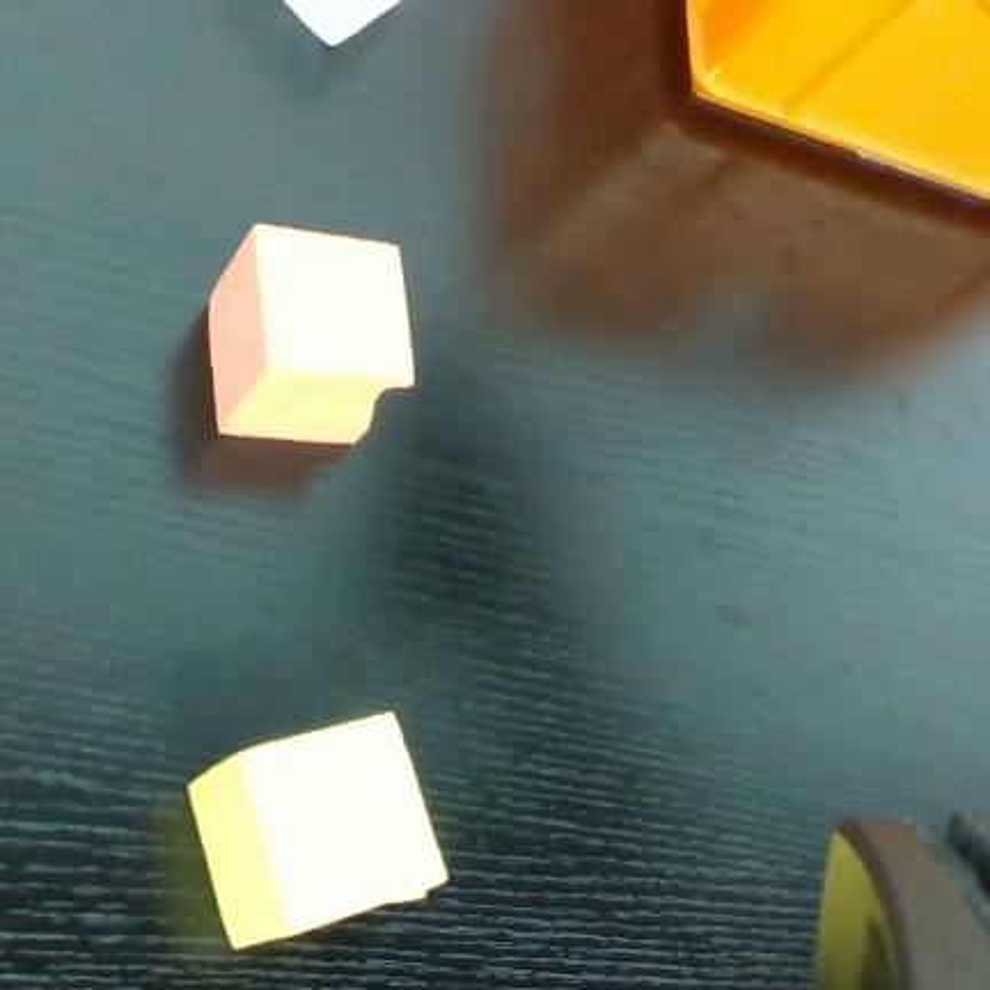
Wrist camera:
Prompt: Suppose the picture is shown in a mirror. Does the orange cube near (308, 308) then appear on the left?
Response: No.

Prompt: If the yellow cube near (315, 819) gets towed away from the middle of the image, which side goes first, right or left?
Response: Left.

